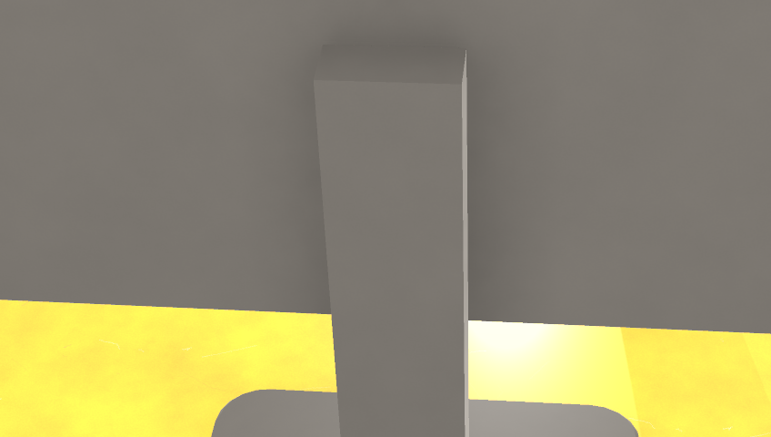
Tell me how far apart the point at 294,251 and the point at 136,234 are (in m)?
0.068

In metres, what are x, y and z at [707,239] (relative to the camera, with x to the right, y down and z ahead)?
(0.131, 0.009, 0.654)

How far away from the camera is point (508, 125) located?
0.630 meters

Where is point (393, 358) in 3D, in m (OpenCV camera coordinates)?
(0.003, 0.059, 0.676)

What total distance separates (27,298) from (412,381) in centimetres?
17.7

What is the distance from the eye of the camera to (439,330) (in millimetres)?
664

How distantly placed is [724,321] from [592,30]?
0.504 feet

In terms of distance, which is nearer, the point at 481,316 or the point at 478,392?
the point at 481,316

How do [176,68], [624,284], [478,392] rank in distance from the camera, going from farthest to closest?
[478,392] → [624,284] → [176,68]

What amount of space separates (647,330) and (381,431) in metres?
0.244

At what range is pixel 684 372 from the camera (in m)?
0.868

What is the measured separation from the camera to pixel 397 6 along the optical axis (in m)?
0.602

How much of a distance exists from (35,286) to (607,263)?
0.822 feet

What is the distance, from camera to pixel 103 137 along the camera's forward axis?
0.655 m

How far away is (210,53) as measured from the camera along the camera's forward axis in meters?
0.624

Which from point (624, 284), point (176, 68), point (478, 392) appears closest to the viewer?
point (176, 68)

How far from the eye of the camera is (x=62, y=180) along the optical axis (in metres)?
0.671

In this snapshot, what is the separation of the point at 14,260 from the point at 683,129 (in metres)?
0.293

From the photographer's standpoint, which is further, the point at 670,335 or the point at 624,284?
the point at 670,335

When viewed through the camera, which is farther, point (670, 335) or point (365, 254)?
point (670, 335)

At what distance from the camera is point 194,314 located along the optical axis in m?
0.920

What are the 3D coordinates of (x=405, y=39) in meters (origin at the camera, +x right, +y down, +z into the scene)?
(0.008, -0.068, 0.611)

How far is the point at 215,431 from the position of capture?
2.727ft
